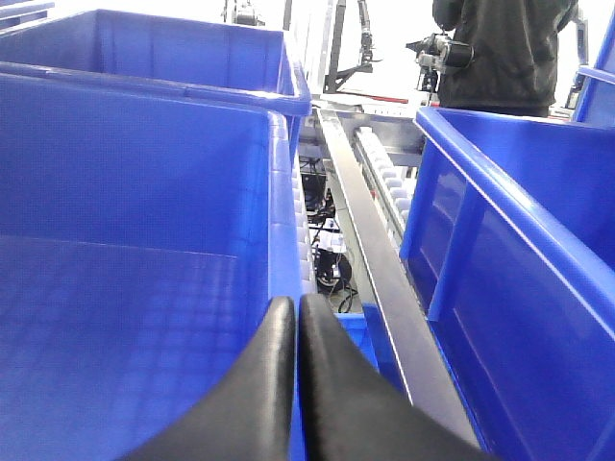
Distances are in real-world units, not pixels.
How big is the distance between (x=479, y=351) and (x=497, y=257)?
74 mm

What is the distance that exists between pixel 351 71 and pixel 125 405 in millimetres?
2030

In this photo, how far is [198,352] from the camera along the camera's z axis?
0.363m

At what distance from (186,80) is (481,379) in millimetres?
684

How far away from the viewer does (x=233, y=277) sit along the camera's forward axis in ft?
1.475

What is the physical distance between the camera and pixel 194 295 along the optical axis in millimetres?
421

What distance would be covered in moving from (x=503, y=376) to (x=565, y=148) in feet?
0.930

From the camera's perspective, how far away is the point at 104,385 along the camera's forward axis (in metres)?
0.325

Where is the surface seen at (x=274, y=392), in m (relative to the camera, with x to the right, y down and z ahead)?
(-0.003, 0.029, 0.075)

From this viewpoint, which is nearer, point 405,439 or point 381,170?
point 405,439

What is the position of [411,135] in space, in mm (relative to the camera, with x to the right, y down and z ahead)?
(249, -160, 1018)

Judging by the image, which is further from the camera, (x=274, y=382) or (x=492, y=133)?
(x=492, y=133)

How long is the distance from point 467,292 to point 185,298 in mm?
237

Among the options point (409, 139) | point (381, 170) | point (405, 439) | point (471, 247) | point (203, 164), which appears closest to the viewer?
point (405, 439)

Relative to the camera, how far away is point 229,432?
0.206ft

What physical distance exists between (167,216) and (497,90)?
1.287m

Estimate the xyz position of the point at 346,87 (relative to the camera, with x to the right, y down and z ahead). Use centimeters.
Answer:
(24.3, -58.9, 227.6)

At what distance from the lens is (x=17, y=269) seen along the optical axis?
0.422 meters

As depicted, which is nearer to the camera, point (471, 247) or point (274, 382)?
point (274, 382)

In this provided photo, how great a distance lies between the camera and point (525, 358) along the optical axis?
0.302 metres

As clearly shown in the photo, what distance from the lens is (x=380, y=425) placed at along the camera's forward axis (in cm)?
6.5

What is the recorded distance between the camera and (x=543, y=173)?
0.507 metres

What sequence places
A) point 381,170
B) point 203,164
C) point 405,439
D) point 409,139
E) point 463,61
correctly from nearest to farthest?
point 405,439 → point 203,164 → point 381,170 → point 409,139 → point 463,61
